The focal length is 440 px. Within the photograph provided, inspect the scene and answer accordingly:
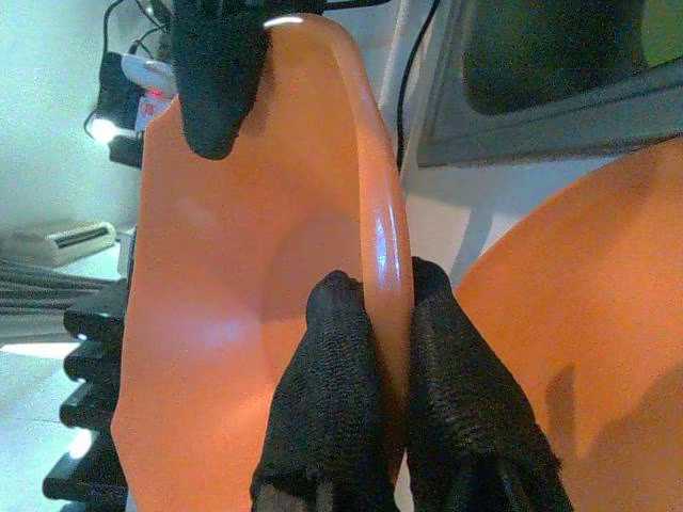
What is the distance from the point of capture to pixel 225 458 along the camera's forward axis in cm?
20.1

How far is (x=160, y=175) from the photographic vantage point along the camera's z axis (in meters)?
0.208

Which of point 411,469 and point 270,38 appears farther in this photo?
point 270,38

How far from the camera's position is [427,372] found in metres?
0.064

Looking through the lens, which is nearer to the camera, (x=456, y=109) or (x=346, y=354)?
(x=346, y=354)

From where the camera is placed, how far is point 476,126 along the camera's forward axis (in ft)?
1.046

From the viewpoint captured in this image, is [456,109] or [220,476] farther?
[456,109]

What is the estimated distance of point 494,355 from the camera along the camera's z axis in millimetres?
67

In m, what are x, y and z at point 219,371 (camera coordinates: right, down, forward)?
(-0.066, 0.058, 0.225)

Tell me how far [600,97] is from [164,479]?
26.4 centimetres

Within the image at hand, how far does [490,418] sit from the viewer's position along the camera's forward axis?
0.195 feet

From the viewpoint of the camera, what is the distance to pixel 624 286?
6.16 inches

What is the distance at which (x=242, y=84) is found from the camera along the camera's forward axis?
15.3cm

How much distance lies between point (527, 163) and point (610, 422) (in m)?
0.145

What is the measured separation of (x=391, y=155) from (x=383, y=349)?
38mm

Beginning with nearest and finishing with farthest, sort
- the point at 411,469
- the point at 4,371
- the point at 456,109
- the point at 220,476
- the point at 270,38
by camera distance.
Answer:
the point at 411,469 → the point at 270,38 → the point at 220,476 → the point at 456,109 → the point at 4,371

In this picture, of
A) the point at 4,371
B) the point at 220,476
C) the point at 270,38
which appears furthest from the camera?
the point at 4,371

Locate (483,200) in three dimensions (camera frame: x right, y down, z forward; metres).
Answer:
(0.094, -0.041, 0.292)

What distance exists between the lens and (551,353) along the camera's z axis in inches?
7.41

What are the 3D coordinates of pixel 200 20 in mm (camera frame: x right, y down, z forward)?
(-47, -79, 139)

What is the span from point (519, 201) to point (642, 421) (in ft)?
0.447

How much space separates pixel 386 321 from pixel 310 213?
12.4cm

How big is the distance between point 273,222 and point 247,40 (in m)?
0.086
